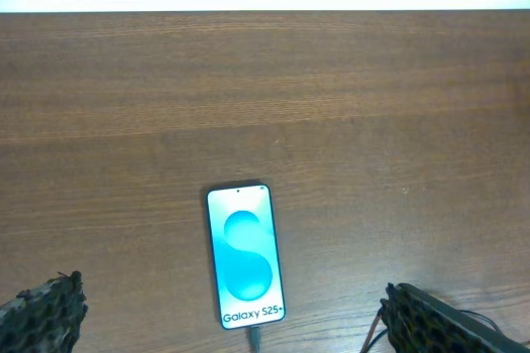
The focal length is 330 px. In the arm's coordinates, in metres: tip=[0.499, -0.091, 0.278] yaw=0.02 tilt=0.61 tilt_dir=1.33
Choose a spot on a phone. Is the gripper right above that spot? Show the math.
Phone: at (240, 207)
Where the gripper would land: (194, 243)
Error right in the picture ≈ 0.051 m
Error up in the picture ≈ 0.042 m
Picture right, in the arm's axes = (cos(yaw), sin(yaw)) = (cos(0.02), sin(0.02)) = (1.000, 0.020)
Picture up, in the arm's axes = (-sin(yaw), cos(yaw)) = (-0.020, 1.000)
Move = error right · picture right + error up · picture up = 0.051 · (1.000, 0.020) + 0.042 · (-0.020, 1.000) = (0.050, 0.043) m
New position = tip + move = (0.499, -0.091) + (0.050, 0.043) = (0.549, -0.048) m
Length of the move = √(0.050² + 0.043²) = 0.066 m
Lined up (within 0.02 m)? 0.066 ≥ 0.02, so no
